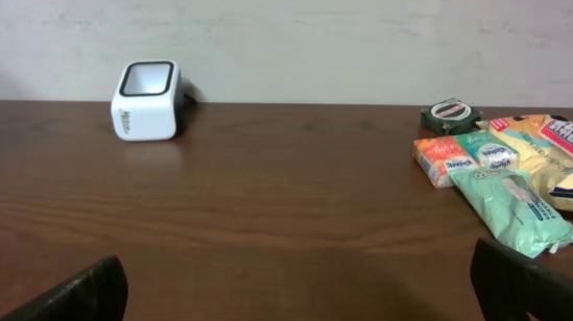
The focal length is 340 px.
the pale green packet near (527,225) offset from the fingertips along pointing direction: 7.0 in
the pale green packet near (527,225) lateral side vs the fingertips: right
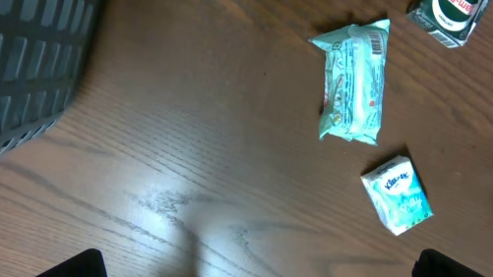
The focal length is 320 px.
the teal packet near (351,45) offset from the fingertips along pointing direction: 9.6 in
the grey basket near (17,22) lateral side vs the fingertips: left
